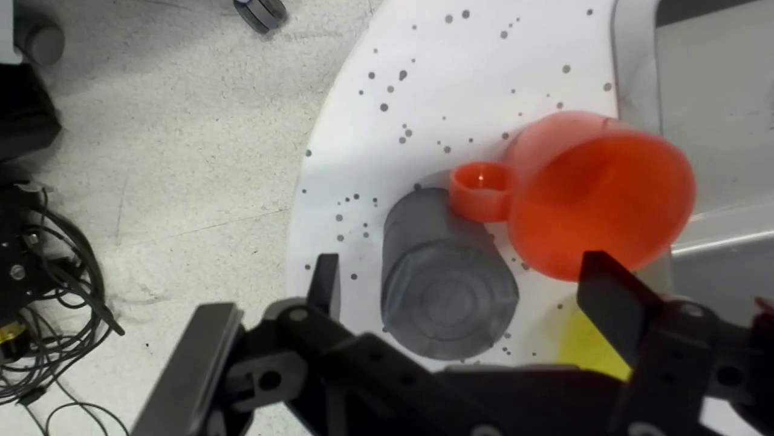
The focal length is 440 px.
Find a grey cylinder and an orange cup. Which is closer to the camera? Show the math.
Grey cylinder: at (450, 289), depth: about 13.3 cm
Orange cup: at (603, 180), depth: about 16.2 cm
Depths: 13.3 < 16.2
Closer to the camera: grey cylinder
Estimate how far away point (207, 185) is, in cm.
78.6
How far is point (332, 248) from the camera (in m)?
0.200
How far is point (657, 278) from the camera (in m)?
0.198
